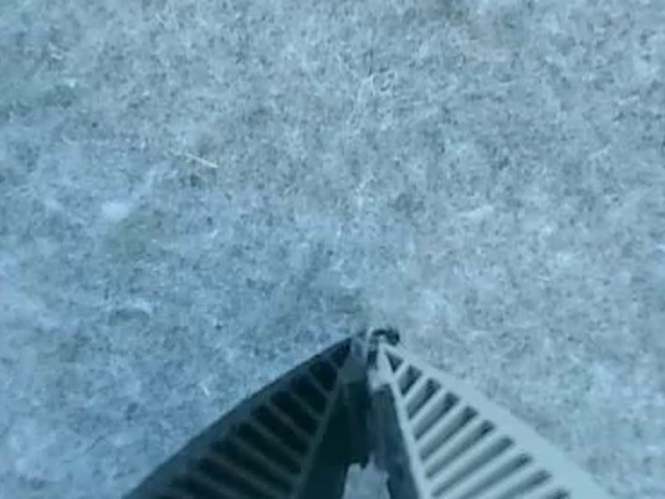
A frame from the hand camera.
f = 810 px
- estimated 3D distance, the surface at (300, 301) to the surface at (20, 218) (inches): 2
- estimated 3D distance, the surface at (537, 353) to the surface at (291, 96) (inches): 2
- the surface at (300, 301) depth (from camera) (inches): 5
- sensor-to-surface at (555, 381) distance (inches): 5
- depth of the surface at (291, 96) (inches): 5
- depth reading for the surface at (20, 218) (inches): 6
